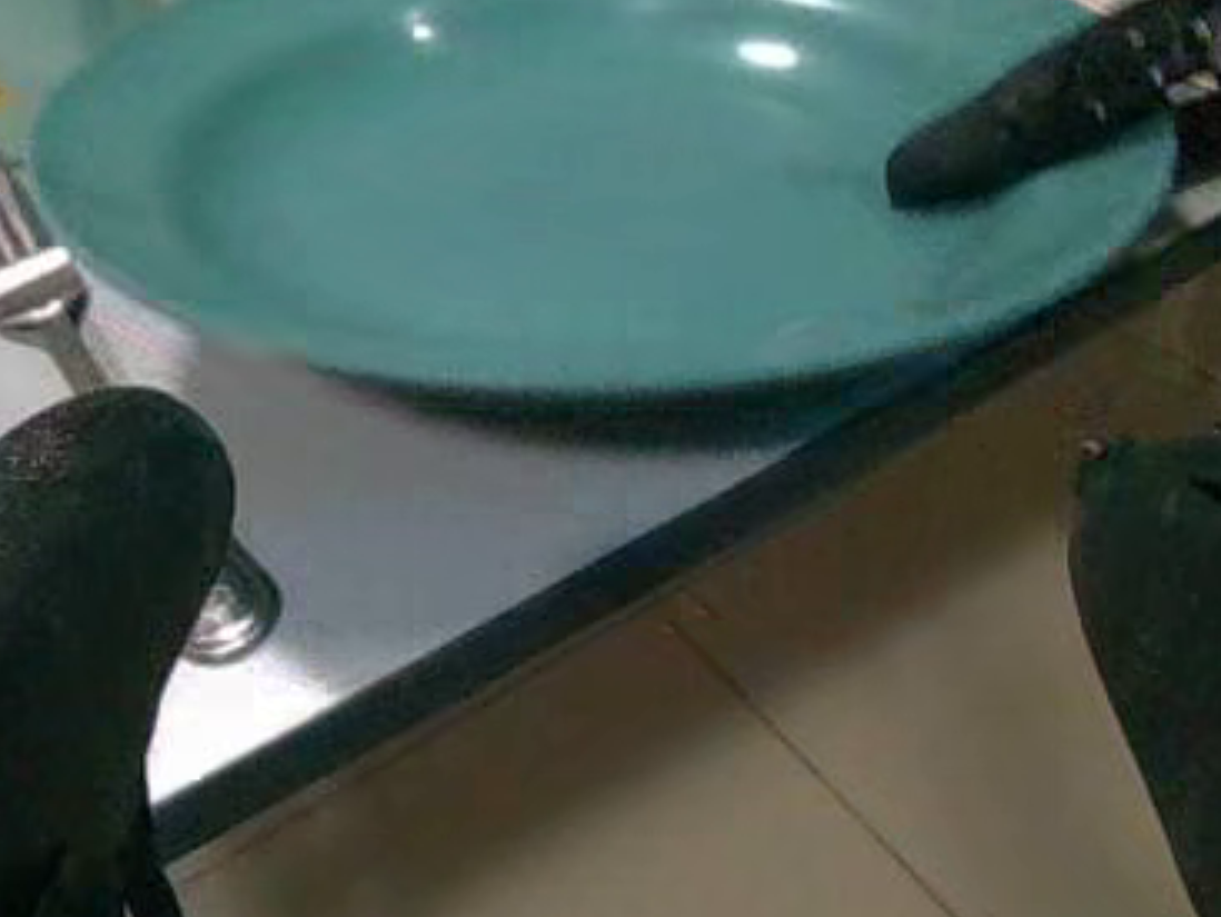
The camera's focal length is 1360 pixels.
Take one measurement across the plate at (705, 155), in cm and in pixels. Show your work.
Actual span: about 23.3 cm
Opposite edges: (35, 155), (1172, 155)
Span in the image = 1172 - 35 = 1137 px
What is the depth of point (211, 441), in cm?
9.9
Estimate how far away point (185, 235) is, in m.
0.30
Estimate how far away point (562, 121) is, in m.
0.36
